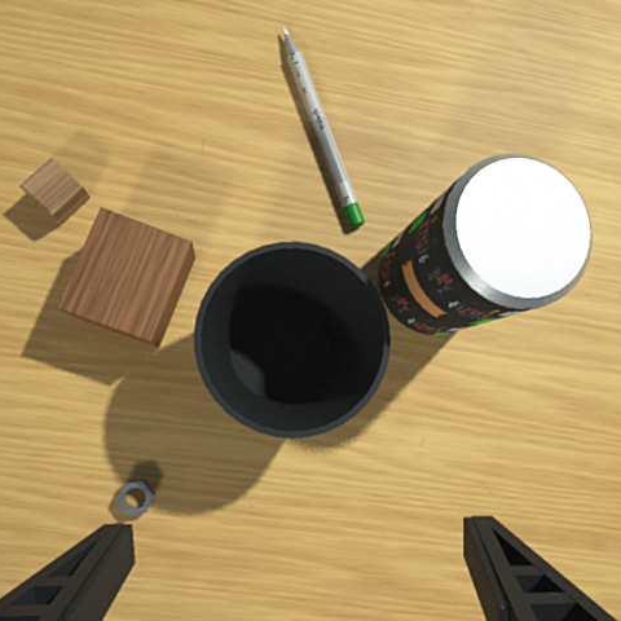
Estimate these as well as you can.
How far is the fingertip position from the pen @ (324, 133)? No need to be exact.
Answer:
around 11 inches
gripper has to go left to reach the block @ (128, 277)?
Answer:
yep
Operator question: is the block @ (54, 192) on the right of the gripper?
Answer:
nope
